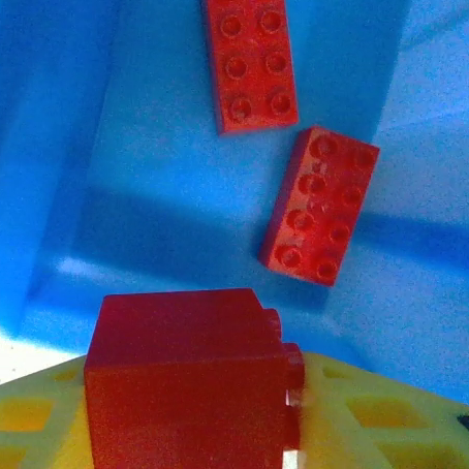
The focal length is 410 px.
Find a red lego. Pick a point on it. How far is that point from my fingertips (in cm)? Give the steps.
Where the fingertips would meet: at (198, 375), depth ≈ 9.3 cm
Red lego: at (332, 164), depth ≈ 17.0 cm
Ahead = object depth - fingertip depth = 17.0 - 9.3 = 7.7 cm
Right of the fingertips ≈ 5.7 cm
Down from the fingertips ≈ -6.0 cm
Straight-line distance = √(ahead² + right² + down²) = √(7.7² + 5.7² + (-6.0)²) = 11.3 cm
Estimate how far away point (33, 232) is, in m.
0.128
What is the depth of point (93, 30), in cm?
14.3
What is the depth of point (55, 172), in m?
0.137
